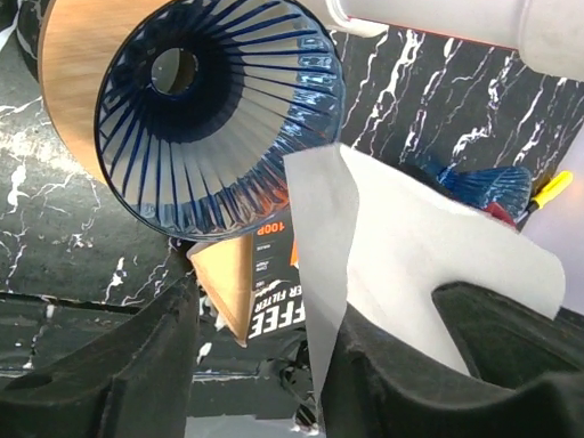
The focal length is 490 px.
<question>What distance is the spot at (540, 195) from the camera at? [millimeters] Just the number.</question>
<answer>751</answer>
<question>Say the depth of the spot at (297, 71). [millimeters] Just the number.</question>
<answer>200</answer>
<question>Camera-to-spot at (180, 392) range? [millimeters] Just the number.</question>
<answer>110</answer>
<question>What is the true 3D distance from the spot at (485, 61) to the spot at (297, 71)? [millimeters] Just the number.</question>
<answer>432</answer>
